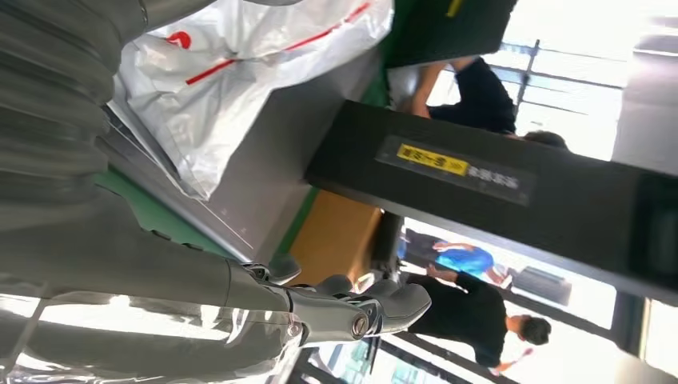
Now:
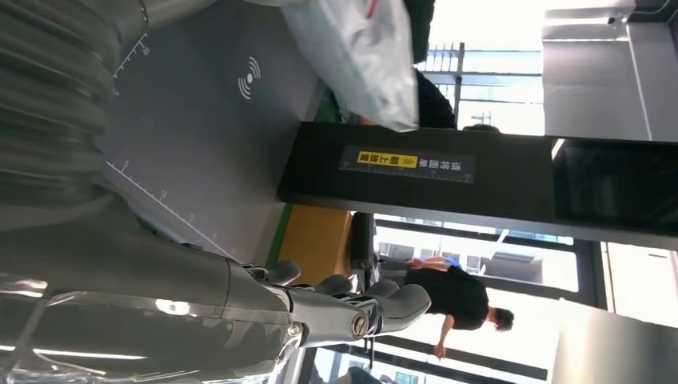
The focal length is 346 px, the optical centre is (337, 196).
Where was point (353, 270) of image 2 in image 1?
[371, 271]
